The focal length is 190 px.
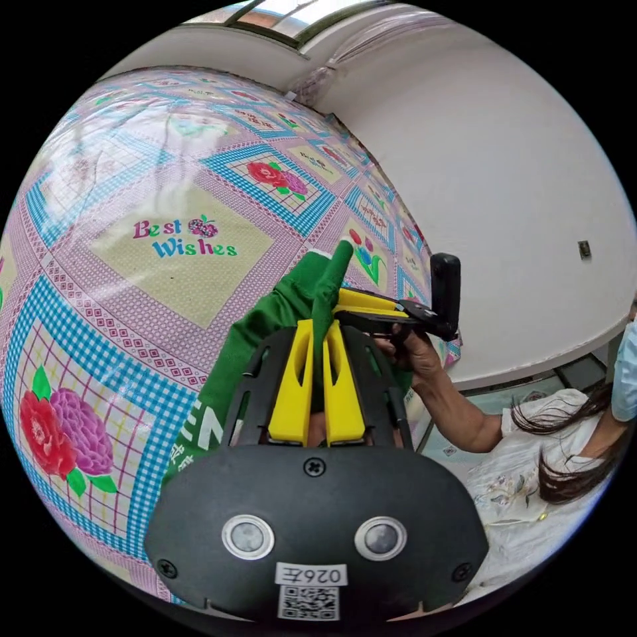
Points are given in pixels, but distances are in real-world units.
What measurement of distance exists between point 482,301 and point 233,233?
1342mm

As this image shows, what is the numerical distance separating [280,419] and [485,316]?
1379mm

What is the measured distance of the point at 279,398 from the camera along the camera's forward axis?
0.074 meters

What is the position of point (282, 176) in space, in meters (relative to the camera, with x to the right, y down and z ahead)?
(-0.094, -0.352, 0.359)

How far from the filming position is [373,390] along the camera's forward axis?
7.7cm

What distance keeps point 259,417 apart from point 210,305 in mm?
183

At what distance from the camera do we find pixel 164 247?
17.2cm

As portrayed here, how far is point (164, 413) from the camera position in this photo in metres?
0.142

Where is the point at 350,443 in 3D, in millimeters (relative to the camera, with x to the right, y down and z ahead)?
(11, 45, 61)

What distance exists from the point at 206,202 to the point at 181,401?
283 millimetres

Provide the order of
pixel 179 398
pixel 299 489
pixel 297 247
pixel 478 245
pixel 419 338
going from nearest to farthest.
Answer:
pixel 299 489
pixel 179 398
pixel 419 338
pixel 297 247
pixel 478 245

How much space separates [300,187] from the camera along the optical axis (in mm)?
390

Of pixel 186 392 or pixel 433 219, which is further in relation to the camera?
pixel 433 219

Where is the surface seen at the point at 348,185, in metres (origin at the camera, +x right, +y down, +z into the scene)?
(0.099, -0.513, 0.577)

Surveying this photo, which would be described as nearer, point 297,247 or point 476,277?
point 297,247

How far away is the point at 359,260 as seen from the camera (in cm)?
44.6

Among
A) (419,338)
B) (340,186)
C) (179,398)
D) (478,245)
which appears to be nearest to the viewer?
(179,398)

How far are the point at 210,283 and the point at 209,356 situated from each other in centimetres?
9.0

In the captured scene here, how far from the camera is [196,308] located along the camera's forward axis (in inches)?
7.40

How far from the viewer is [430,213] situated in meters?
0.988

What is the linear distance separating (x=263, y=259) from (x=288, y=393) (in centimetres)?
24.4

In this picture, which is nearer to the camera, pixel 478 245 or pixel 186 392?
pixel 186 392

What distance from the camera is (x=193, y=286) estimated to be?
190 millimetres
